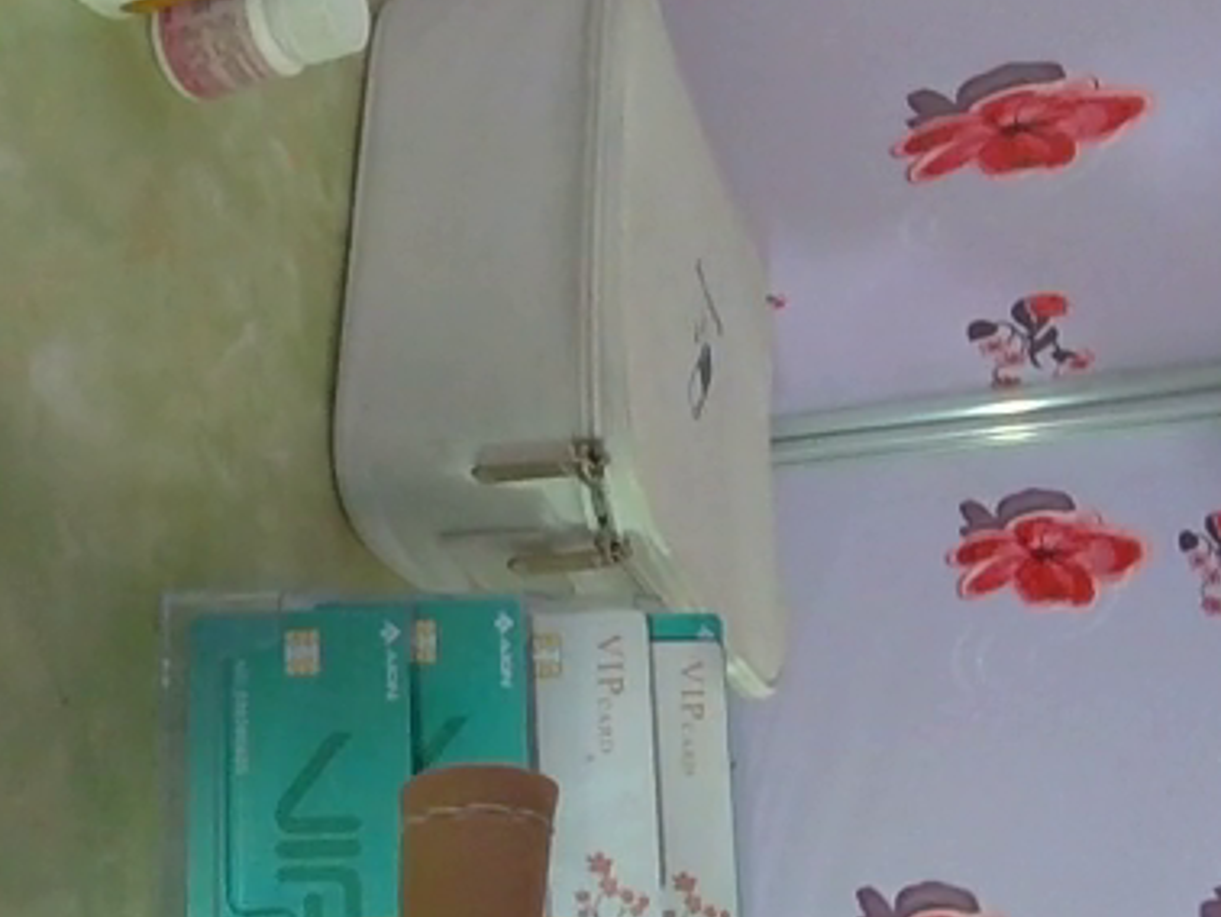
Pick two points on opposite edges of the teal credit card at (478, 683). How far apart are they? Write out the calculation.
Physical span ≈ 2.9 cm
Edges: (415, 685), (528, 682)
Span in the image = √((528 − 415)² + (685 − 682)²) = 113 px
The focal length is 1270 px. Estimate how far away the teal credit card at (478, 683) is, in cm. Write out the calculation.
Distance from the camera = focal length × physical span / span in the image = 1270 × 2.9 / 113 = 32.6 cm
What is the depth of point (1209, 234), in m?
0.710
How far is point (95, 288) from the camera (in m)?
0.297
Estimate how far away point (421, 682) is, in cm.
32.0
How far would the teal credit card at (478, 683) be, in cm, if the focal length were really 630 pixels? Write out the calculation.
Distance from the camera = focal length × physical span / span in the image = 630 × 2.9 / 113 = 16.2 cm
